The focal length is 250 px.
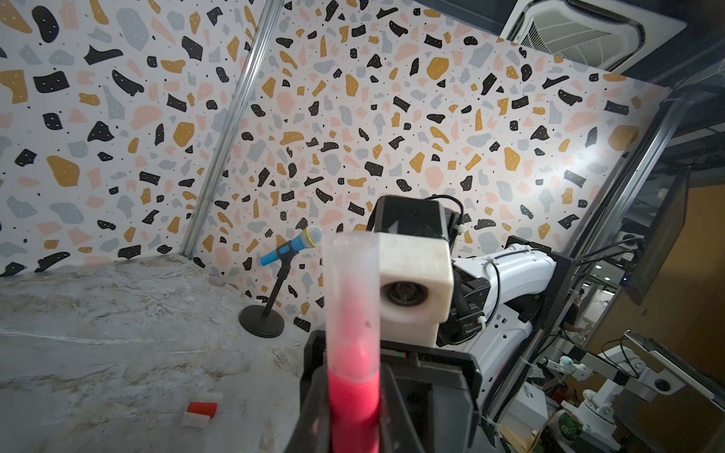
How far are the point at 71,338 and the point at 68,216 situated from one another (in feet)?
0.836

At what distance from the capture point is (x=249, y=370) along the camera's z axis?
0.506 meters

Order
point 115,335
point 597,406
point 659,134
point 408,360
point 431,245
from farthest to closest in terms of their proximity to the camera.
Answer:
point 597,406 → point 659,134 → point 115,335 → point 408,360 → point 431,245

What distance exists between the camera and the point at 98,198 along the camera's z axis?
54.3 centimetres

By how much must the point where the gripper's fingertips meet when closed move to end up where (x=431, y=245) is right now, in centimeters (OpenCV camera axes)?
(2.9, -4.6, 0.9)

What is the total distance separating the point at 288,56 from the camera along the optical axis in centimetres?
73.6

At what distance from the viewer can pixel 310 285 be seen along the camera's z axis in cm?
79.3

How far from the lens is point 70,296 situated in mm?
466

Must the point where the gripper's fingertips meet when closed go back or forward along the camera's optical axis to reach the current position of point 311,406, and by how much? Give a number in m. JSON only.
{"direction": "back", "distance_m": 0.026}

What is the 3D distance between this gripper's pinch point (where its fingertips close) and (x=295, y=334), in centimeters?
65.1

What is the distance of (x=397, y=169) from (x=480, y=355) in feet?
1.596

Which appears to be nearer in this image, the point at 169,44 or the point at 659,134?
the point at 169,44

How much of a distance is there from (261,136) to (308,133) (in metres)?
0.145

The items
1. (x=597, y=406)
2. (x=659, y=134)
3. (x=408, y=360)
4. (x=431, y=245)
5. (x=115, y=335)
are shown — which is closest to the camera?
(x=431, y=245)

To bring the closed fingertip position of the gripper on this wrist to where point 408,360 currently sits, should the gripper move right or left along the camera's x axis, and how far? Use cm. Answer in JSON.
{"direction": "right", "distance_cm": 2.9}

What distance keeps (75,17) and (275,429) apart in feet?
2.285

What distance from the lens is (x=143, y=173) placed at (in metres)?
0.606

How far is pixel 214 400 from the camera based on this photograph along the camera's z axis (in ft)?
1.372

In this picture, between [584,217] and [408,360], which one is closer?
[408,360]

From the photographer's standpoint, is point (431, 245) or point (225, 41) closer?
point (431, 245)

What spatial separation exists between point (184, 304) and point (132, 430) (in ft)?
0.968

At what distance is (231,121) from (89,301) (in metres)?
0.525

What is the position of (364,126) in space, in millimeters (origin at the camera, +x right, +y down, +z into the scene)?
(18, -293, 732)

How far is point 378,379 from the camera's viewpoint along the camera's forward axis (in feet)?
0.235

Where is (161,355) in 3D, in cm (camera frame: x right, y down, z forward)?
(-34.6, 19.8, 44.7)

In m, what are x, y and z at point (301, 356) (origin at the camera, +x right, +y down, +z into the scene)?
(-0.139, 0.278, 0.621)

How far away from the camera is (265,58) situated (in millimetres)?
743
